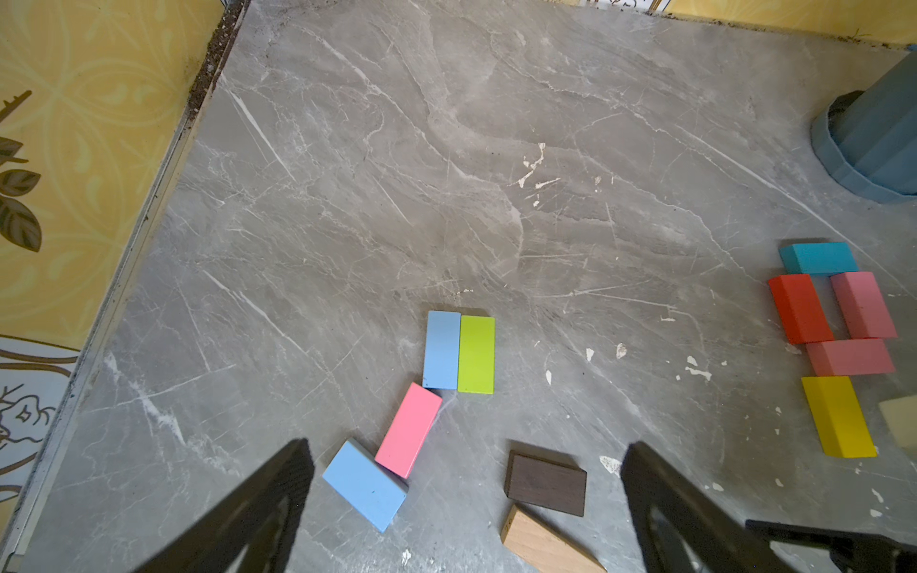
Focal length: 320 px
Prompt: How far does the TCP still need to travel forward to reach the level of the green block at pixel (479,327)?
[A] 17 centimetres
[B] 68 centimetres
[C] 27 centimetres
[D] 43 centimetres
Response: [A]

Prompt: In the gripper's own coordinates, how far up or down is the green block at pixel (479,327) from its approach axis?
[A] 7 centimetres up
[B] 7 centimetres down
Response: [B]

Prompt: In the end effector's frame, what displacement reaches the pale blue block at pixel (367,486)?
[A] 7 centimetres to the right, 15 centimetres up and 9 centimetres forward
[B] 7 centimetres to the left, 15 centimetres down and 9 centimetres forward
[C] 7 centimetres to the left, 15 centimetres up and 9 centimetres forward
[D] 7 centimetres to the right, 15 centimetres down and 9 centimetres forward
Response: [B]

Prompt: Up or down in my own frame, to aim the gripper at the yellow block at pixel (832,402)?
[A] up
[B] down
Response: [B]

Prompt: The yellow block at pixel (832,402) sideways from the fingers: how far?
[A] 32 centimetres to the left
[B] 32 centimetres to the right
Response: [B]

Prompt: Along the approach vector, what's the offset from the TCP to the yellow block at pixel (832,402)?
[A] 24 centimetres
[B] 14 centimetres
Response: [B]

